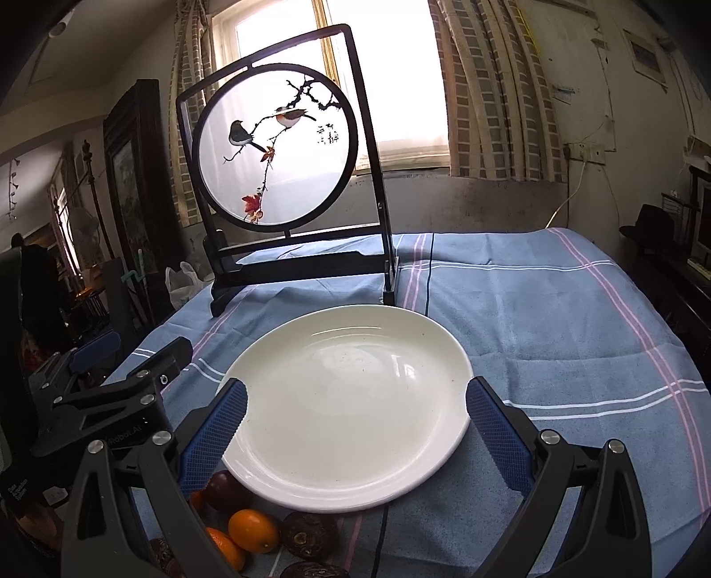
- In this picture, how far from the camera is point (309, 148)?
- 14.9 inches
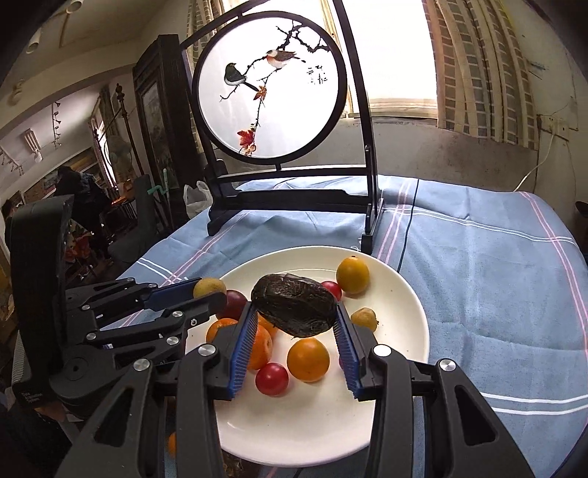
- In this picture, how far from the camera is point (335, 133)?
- 38.0 inches
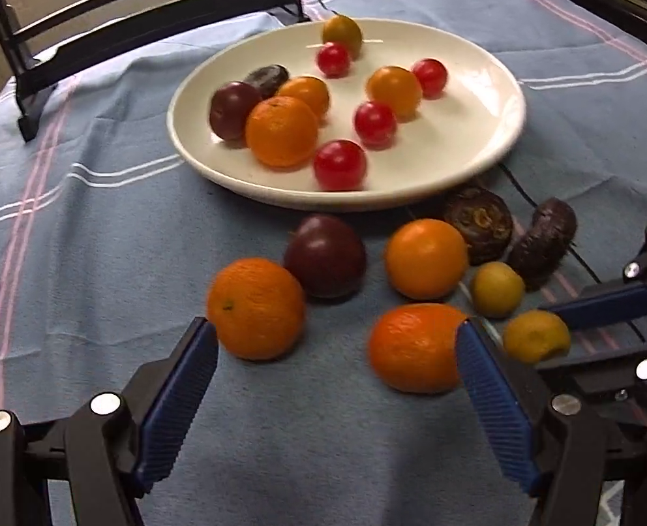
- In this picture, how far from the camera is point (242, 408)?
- 6.4 inches
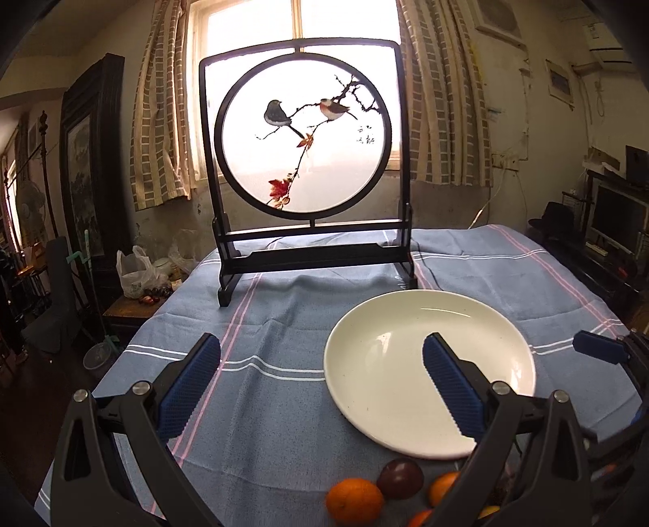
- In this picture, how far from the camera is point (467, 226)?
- 43.3 inches
